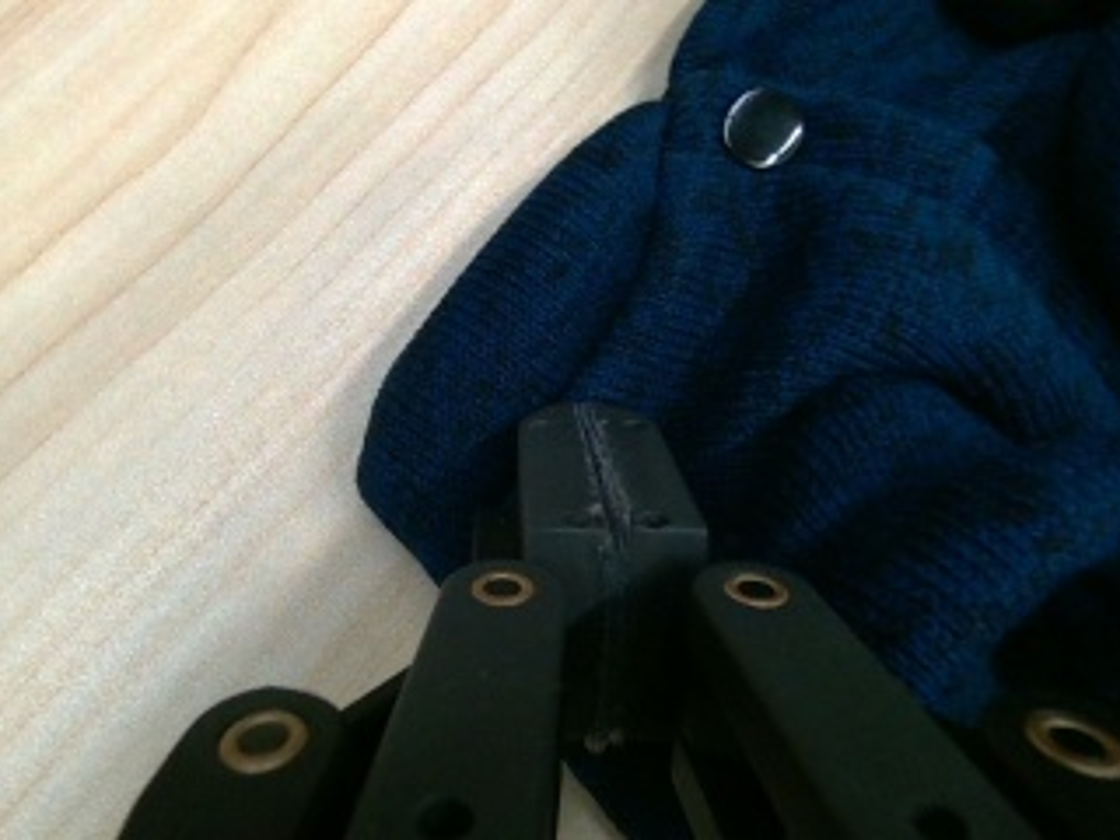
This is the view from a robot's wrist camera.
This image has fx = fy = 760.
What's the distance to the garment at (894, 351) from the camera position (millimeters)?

103 mm

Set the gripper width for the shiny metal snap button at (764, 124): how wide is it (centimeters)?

1.2 cm

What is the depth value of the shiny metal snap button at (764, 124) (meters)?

0.116 m

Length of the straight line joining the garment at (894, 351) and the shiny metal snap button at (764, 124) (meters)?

0.040 m

